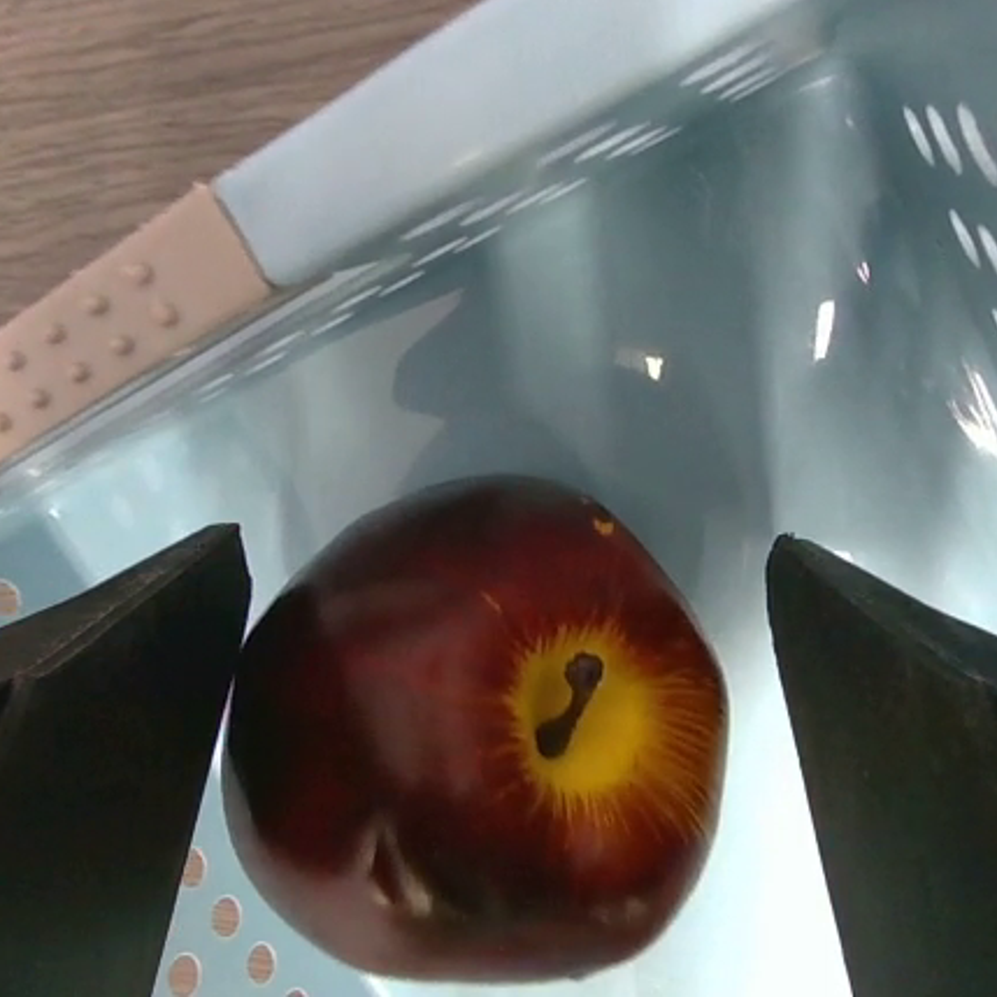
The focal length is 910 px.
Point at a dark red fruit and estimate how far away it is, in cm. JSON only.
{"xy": [475, 754], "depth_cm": 11.3}
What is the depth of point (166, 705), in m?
0.113
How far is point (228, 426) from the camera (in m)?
0.185
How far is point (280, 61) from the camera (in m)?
0.155
